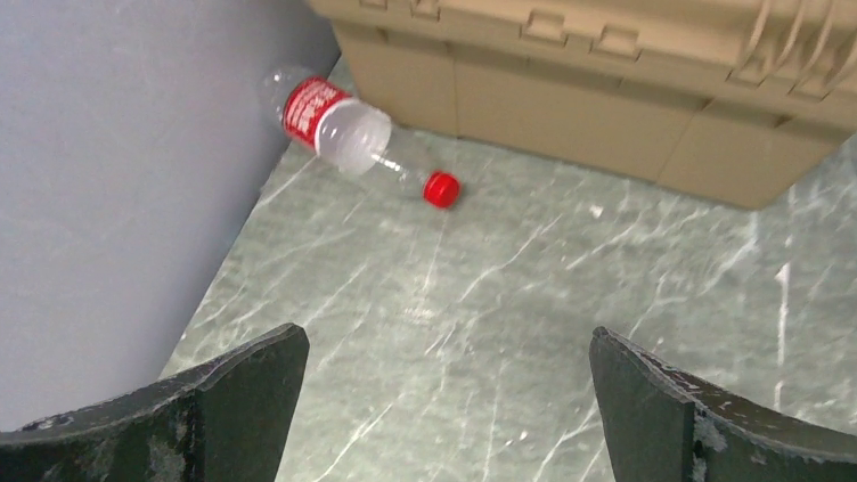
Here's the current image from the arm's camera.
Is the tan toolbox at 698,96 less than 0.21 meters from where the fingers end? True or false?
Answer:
False
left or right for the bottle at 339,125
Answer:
That's left.
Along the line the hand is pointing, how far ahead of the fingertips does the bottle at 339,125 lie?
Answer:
About 31.6 centimeters along the axis.
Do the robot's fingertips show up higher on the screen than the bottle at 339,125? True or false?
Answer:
False.
